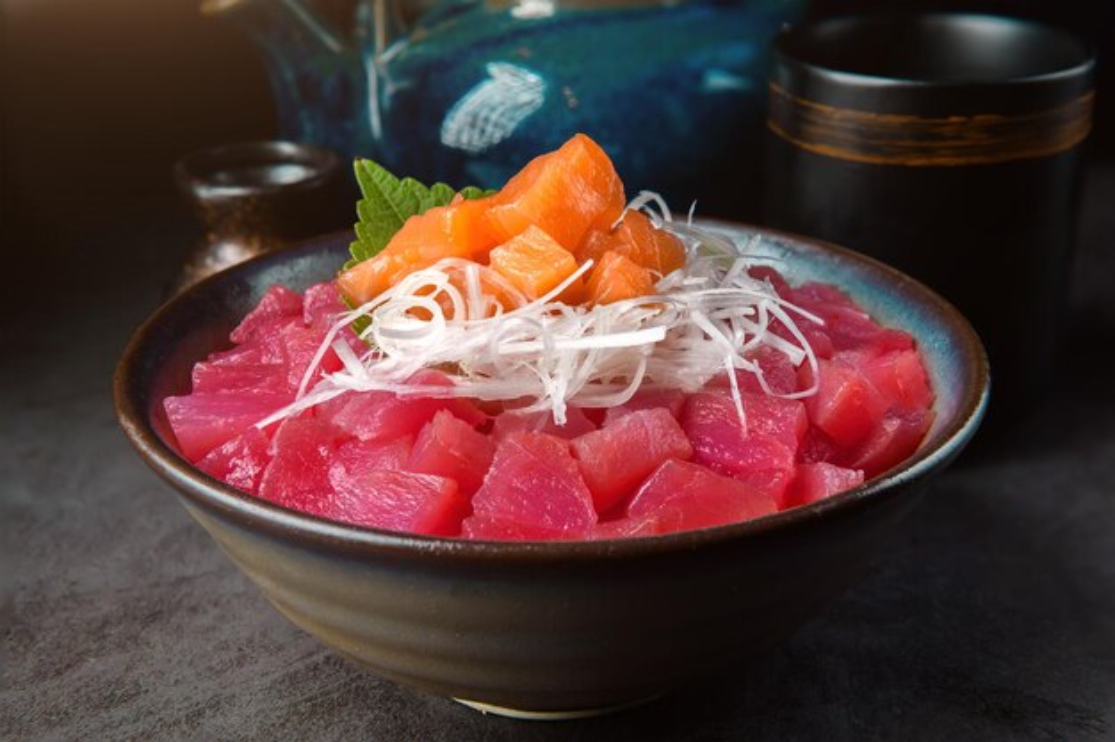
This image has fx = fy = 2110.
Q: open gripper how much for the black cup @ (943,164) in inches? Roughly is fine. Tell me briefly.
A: 3 inches or so.
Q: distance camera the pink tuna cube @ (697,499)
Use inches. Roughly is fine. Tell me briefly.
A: I'd say 14 inches.
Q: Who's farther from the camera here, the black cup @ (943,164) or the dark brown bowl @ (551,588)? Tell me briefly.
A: The black cup is more distant.
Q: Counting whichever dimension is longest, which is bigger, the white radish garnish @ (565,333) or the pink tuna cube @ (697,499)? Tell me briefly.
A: The white radish garnish, by longest dimension.
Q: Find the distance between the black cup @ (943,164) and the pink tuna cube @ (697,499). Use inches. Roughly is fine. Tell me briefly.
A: I'd say 6 inches.
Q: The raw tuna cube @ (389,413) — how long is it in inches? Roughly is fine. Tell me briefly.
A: I'd say 1 inch.
